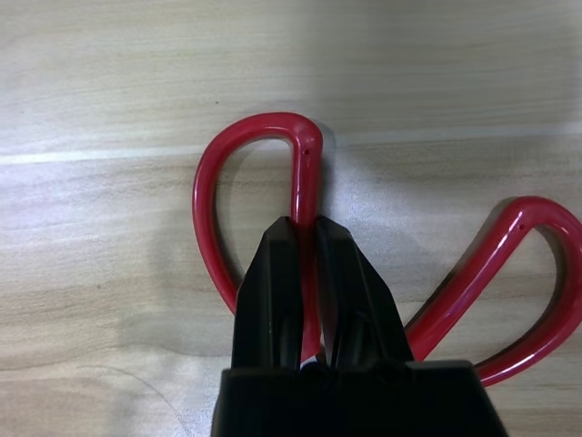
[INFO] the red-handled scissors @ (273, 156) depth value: 13.7cm
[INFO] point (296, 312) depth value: 8.6cm
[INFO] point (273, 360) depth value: 7.5cm
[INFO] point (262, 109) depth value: 13.2cm
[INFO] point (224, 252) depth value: 14.3cm
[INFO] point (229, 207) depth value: 14.0cm
